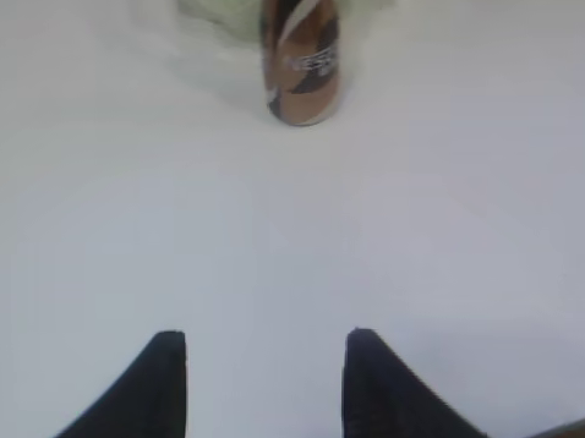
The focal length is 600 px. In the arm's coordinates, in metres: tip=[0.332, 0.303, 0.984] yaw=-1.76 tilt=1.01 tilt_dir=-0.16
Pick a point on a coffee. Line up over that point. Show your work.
Coffee: at (300, 45)
Spot straight below the gripper: below the image
Error right in the image ~ 0.021 m
Error up in the image ~ 0.291 m
Image right, in the arm's axes = (cos(yaw), sin(yaw)) = (cos(-1.76), sin(-1.76)) = (-0.188, -0.982)
Image up, in the arm's axes = (-sin(yaw), cos(yaw)) = (0.982, -0.188)
Move = error right * image right + error up * image up = 0.021 * (-0.188, -0.982) + 0.291 * (0.982, -0.188) = (0.282, -0.075) m
New position = tip + move = (0.332, 0.303) + (0.282, -0.075) = (0.614, 0.228) m
Length of the move = sqrt(0.282**2 + (-0.075)**2) = 0.292 m
Lined up before moving (within 0.02 m)? 0.292 >= 0.02, so no
